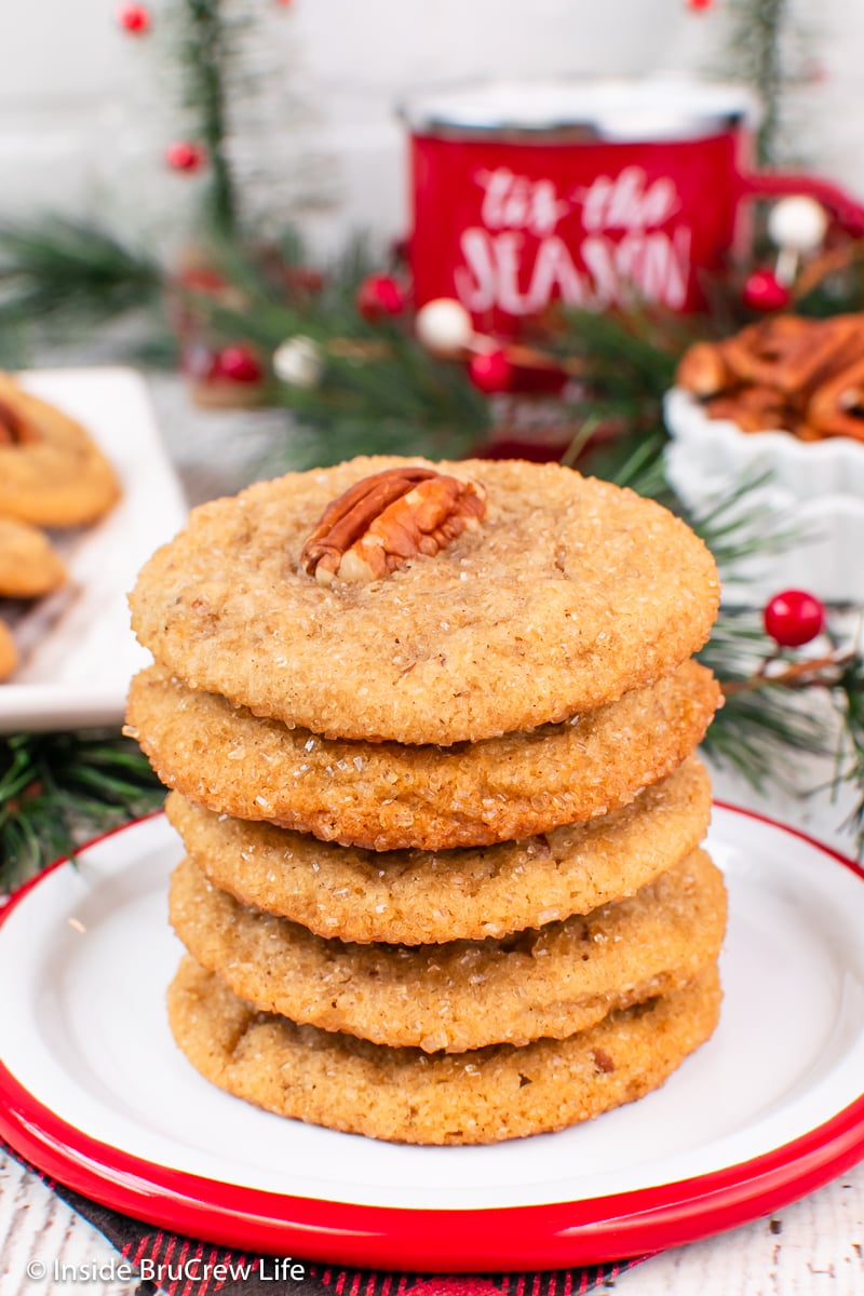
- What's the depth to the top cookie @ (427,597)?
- Depth: 27.7 centimeters.
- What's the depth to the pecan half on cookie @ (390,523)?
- Depth: 28.8 centimeters.
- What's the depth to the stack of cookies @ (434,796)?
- Depth: 26.5 centimeters.
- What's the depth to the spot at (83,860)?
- Depth: 32.9 centimeters.
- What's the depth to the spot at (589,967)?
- Depth: 27.9 centimeters.
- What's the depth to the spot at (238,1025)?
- Depth: 29.2 centimeters.
